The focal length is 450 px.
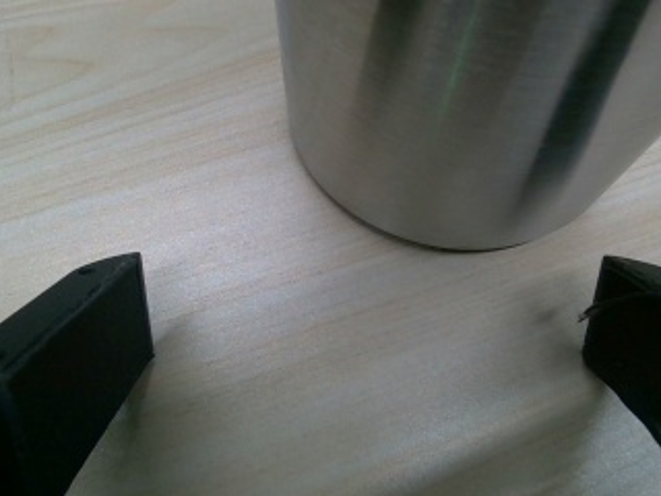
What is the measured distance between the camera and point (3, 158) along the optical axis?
0.12 meters

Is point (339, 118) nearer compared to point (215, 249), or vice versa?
point (339, 118)

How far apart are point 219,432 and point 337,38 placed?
73 millimetres

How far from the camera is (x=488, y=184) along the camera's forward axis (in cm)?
7.9

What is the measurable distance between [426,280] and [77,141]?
9.8cm

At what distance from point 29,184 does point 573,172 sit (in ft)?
0.40

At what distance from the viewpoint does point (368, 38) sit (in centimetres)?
6.2

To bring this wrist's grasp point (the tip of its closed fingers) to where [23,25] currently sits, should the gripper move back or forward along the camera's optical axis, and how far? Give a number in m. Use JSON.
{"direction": "forward", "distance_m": 0.026}

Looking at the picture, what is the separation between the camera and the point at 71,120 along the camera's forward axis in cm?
12.2

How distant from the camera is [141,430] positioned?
8.6cm

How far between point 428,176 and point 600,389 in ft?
0.18

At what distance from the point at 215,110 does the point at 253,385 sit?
0.248ft

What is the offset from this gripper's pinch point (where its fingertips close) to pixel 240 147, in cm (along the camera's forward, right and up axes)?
(0.4, -3.2, 3.4)

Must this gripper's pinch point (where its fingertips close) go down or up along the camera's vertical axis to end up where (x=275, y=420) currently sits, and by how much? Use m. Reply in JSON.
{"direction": "down", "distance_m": 0.026}

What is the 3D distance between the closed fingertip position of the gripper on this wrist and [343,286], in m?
0.01

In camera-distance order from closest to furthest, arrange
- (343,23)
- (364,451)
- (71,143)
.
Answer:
(343,23) < (364,451) < (71,143)

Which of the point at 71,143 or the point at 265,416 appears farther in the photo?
the point at 71,143

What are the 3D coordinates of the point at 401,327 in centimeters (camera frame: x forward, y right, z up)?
(9.6, 1.5, -1.7)

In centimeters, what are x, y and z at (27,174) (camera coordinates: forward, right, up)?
(11.4, -7.8, 1.9)

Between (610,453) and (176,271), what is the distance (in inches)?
3.78

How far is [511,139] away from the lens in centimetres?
6.8

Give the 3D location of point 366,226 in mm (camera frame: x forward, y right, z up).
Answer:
(108, 9, 5)

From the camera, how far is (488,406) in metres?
0.09

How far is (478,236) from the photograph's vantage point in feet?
0.31

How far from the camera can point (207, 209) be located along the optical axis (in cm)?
10.9

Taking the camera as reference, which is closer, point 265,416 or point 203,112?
point 265,416

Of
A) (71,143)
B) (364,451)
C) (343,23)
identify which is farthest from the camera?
(71,143)
